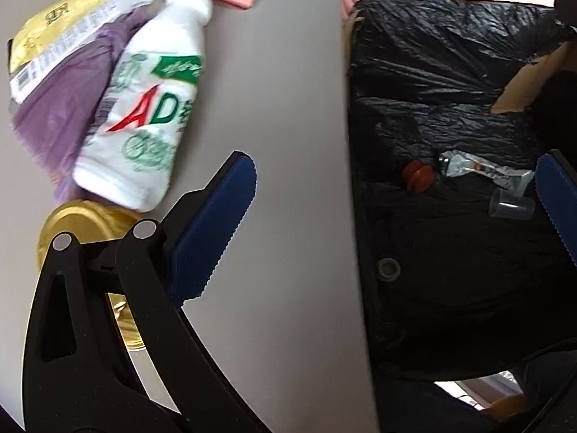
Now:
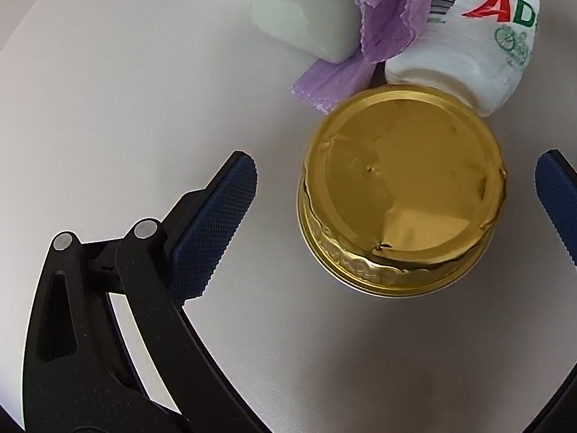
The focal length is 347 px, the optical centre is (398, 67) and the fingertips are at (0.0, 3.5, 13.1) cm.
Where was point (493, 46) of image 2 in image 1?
[120, 159]
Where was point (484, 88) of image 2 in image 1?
[119, 195]
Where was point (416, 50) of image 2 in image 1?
[76, 173]
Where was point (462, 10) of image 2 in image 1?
[109, 126]
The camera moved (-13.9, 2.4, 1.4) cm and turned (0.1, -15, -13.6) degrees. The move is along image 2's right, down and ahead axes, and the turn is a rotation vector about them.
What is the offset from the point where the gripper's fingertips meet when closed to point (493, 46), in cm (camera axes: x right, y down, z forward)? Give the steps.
In image 1: (120, 159)
Lens distortion: too large to triangulate
Depth ≈ 13.5 cm
Right of the camera = (x - centre x) · depth / focal length = (493 - 398) · 13.5 / 347 = 3.7 cm
Down from the camera = (y - centre y) · depth / focal length = (46 - 67) · 13.5 / 347 = -0.8 cm
Offset = (right, down, depth) - fingertips = (3.7, -0.8, 13.5) - (0.0, 3.5, 13.1) = (3.7, -4.3, 0.4) cm
Would the fingertips close on that exact spot? no
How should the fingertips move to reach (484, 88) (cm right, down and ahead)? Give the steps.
In image 1: (119, 195)
Lens distortion: too large to triangulate
Depth ≈ 13.0 cm
Right of the camera = (x - centre x) · depth / focal length = (484 - 398) · 13.0 / 347 = 3.2 cm
Down from the camera = (y - centre y) · depth / focal length = (88 - 67) · 13.0 / 347 = 0.8 cm
Offset = (right, down, depth) - fingertips = (3.2, 0.8, 13.0) - (0.0, 3.5, 13.1) = (3.2, -2.7, -0.1) cm
Would the fingertips close on that exact spot? no
